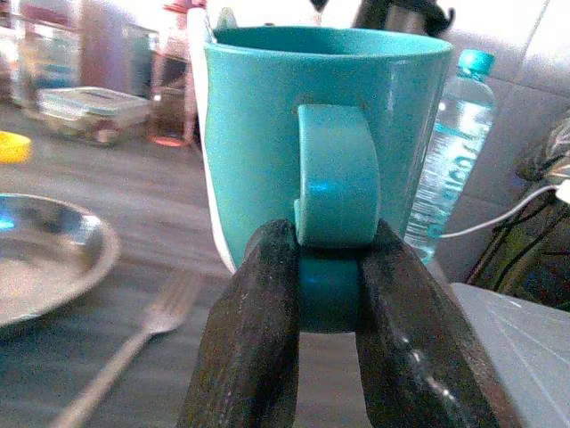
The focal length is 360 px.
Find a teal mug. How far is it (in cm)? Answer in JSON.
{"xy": [321, 115], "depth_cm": 8.0}
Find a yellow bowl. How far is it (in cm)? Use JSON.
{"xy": [14, 146], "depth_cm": 31.8}
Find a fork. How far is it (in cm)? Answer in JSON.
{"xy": [165, 314], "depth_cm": 23.3}
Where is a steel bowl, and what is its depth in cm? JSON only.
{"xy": [58, 249], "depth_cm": 25.4}
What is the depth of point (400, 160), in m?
0.100
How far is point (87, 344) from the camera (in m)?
0.199
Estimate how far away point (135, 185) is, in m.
0.420
